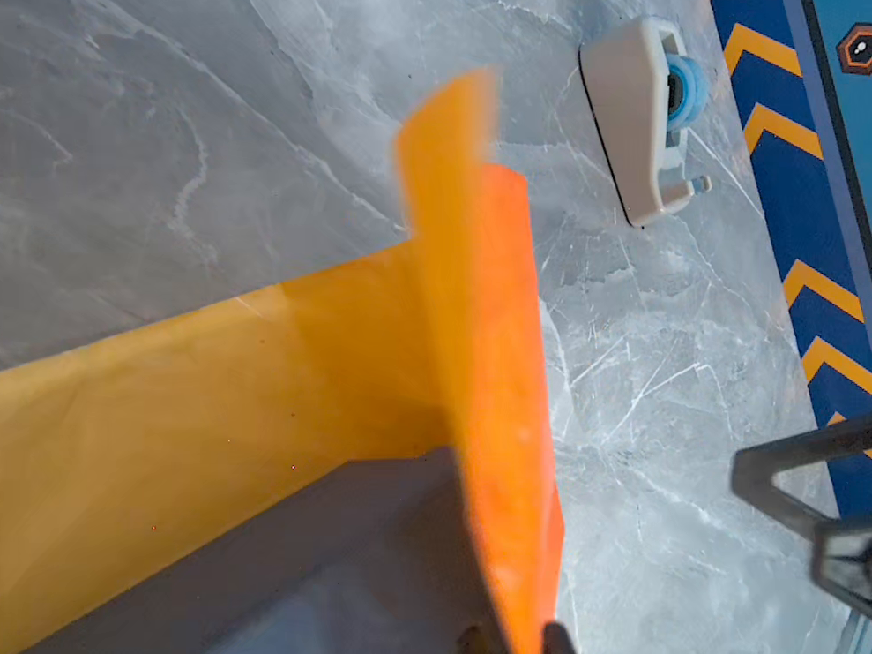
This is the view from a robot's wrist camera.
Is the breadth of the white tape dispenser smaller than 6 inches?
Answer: Yep
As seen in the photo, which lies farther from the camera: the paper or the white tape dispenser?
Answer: The white tape dispenser
